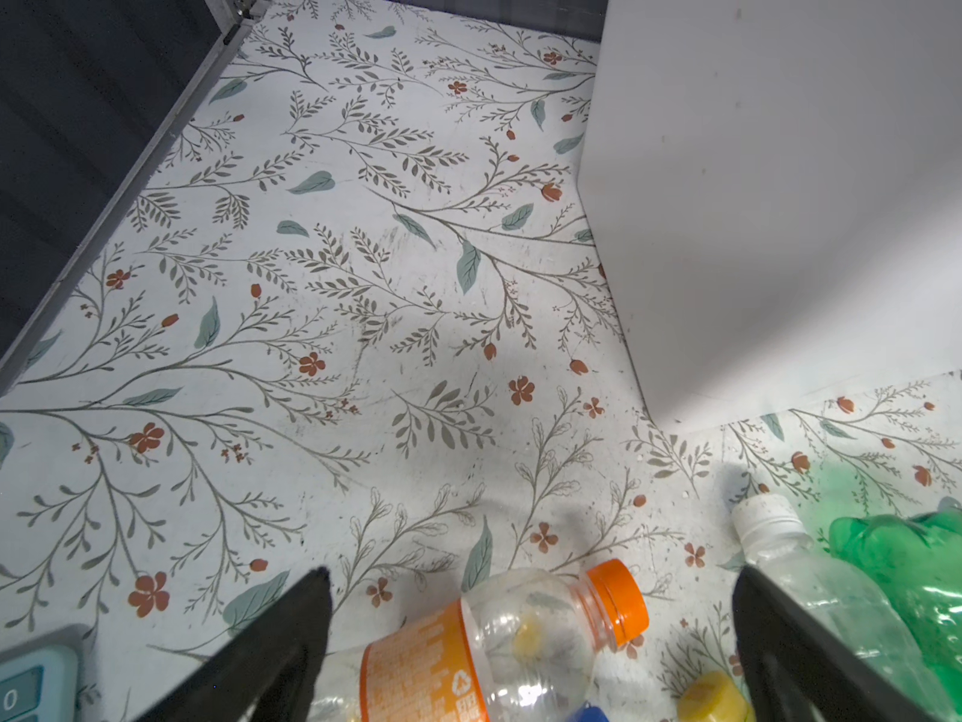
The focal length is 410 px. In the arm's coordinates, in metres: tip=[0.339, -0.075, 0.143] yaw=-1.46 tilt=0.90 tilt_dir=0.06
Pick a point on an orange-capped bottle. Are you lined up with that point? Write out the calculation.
Orange-capped bottle: pixel (495, 660)
Spot straight below the gripper: (512, 581)
Offset right in the image ≈ -0.007 m
Offset up in the image ≈ -0.023 m
Image right, in the arm's axes = (cos(yaw), sin(yaw)) = (cos(-1.46), sin(-1.46)) = (0.111, -0.994)
Image up, in the arm's axes = (-sin(yaw), cos(yaw)) = (0.994, 0.111)
Move = offset right × image right + offset up × image up = -0.007 × (0.111, -0.994) + (-0.023) × (0.994, 0.111) = (-0.024, 0.004) m
Target = tip + move = (0.339, -0.075) + (-0.024, 0.004) = (0.315, -0.071) m
Length of the move = √((-0.024)² + 0.004²) = 0.024 m
Lined up (within 0.02 m)? 0.024 ≥ 0.02, so no
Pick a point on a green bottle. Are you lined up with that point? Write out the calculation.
Green bottle: pixel (928, 558)
Spot straight below the gripper: (512, 581)
Offset right in the image ≈ 0.190 m
Offset up in the image ≈ 0.007 m
Image right, in the arm's axes = (cos(yaw), sin(yaw)) = (cos(-1.46), sin(-1.46)) = (0.111, -0.994)
Image up, in the arm's axes = (-sin(yaw), cos(yaw)) = (0.994, 0.111)
Move = offset right × image right + offset up × image up = 0.190 × (0.111, -0.994) + 0.007 × (0.994, 0.111) = (0.028, -0.188) m
Target = tip + move = (0.339, -0.075) + (0.028, -0.188) = (0.367, -0.263) m
Length of the move = √(0.028² + (-0.188)²) = 0.190 m
Lined up (within 0.02 m)? 0.190 ≥ 0.02, so no
